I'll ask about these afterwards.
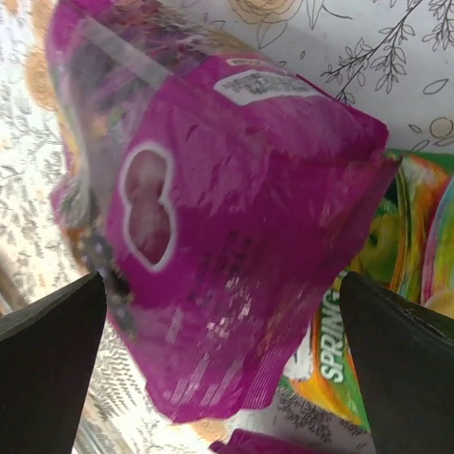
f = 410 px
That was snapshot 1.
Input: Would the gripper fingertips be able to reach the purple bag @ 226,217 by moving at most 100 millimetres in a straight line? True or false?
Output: true
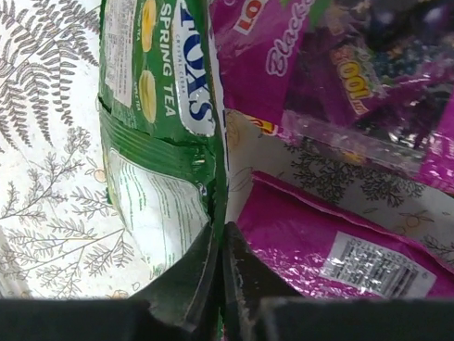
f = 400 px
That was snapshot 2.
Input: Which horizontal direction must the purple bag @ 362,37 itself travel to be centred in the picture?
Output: left
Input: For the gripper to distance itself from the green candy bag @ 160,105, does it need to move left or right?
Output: right
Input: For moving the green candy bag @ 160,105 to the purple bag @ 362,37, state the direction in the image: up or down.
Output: up
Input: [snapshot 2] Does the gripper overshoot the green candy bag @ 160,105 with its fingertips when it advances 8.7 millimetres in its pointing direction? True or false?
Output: false
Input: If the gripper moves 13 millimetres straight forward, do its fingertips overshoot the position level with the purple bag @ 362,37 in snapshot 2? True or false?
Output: false
